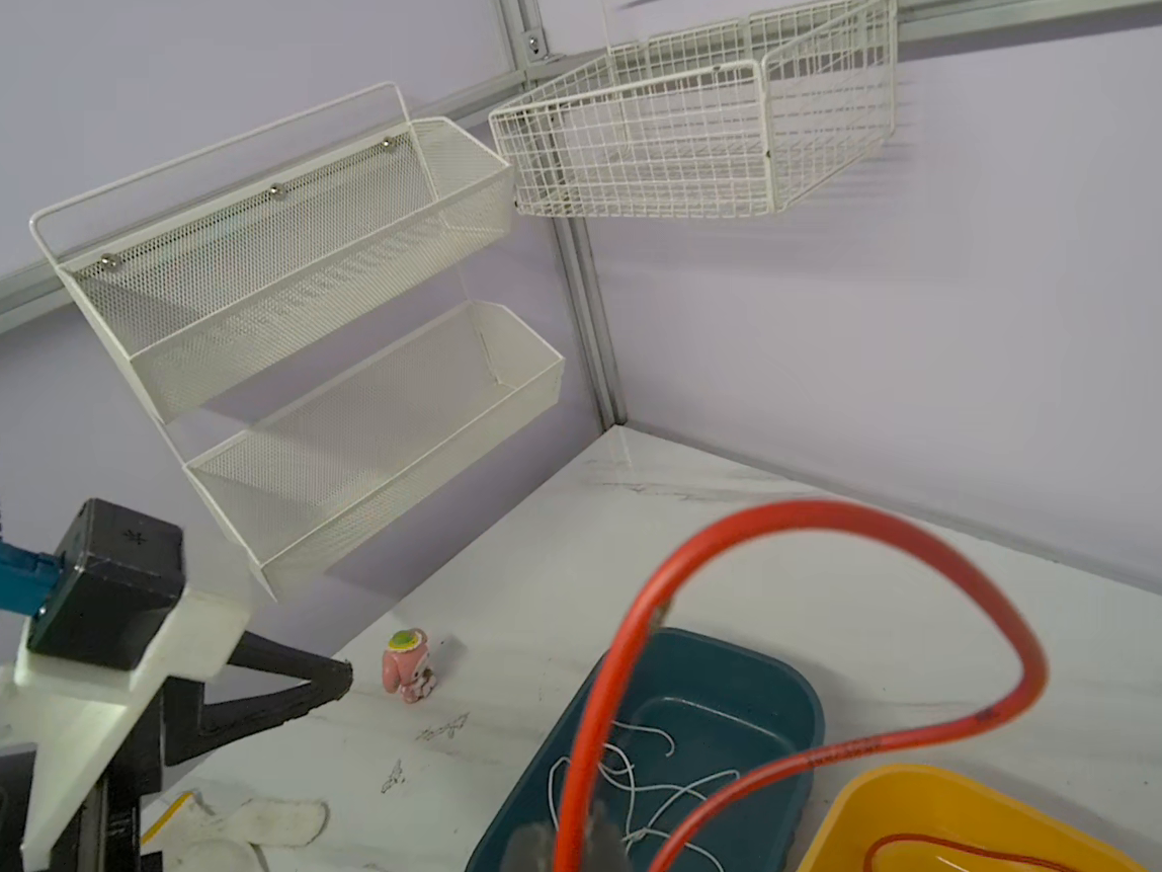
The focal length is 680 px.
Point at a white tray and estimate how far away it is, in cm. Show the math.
Location: (343, 459)
Opposite edges: (232, 533), (529, 327)
Span in pixels = √((529 − 232)² + (533 − 327)²) = 361 px
Actual span ≈ 32.9 cm
Distance from the camera = focal length × actual span / span in pixels = 680 × 32.9 / 361 = 62.0 cm
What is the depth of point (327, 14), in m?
0.588
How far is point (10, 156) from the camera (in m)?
0.477
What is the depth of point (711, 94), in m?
0.584
